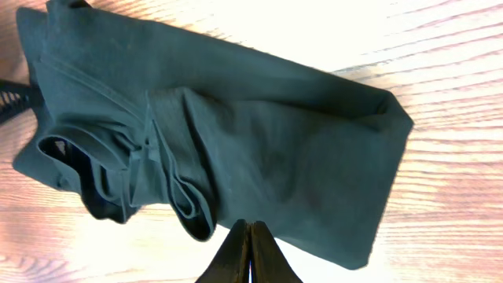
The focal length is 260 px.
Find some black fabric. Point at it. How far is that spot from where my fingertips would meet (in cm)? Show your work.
Where the fingertips would meet: at (248, 234), depth ≈ 9.5 cm
Black fabric: at (191, 123), depth ≈ 18.5 cm
Ahead = object depth - fingertip depth = 18.5 - 9.5 = 9.0 cm
Right of the fingertips ≈ -4.2 cm
Down from the fingertips ≈ -4.8 cm
Straight-line distance = √(ahead² + right² + down²) = √(9.0² + (-4.2)² + (-4.8)²) = 11.0 cm
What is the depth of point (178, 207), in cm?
19.3
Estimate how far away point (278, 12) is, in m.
0.203
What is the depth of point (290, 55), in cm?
20.9
